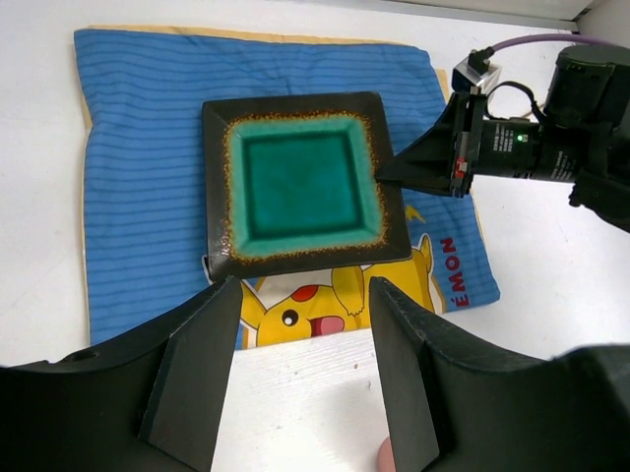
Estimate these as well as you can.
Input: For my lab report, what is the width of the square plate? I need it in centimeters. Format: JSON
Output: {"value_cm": 17.9}
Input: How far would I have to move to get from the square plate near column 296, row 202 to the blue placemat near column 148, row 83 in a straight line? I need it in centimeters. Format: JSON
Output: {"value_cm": 21.2}
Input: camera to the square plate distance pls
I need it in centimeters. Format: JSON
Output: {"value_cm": 41.0}
